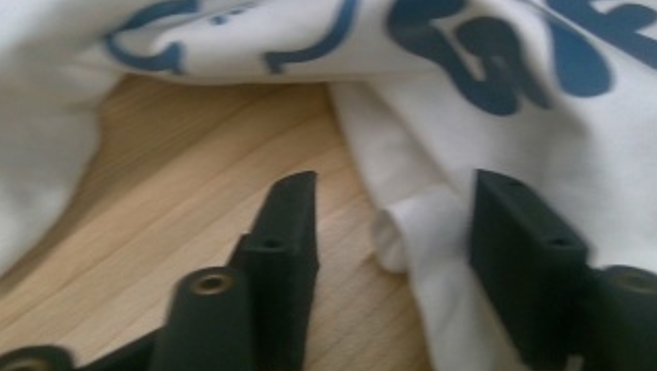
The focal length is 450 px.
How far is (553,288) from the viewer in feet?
0.230

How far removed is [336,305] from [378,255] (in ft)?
0.058

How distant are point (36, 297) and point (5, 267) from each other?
0.039 feet

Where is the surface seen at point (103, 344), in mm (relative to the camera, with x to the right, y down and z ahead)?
(-55, 39, 113)

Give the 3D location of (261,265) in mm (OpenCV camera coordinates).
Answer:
(-10, 13, 72)

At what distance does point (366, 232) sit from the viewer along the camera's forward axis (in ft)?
0.401

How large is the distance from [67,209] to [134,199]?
0.057 feet

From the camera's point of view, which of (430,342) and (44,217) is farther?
(44,217)

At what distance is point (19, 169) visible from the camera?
12.0cm

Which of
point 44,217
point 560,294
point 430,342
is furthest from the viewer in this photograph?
point 44,217

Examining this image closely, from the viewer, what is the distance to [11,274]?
0.119 metres

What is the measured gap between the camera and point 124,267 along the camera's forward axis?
0.121 metres

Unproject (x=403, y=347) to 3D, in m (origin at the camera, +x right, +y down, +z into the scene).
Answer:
(0.019, 0.042, 0.116)

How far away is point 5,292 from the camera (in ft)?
0.382

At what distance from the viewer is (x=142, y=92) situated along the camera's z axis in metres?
0.142

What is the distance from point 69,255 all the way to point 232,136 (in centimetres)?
5.4

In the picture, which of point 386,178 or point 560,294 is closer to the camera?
point 560,294

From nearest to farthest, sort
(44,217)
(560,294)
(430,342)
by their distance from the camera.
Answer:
(560,294), (430,342), (44,217)

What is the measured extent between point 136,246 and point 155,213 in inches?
0.40

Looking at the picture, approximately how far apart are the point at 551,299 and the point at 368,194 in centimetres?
6.0

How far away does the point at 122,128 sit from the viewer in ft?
0.448

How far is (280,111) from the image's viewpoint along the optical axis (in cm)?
14.2
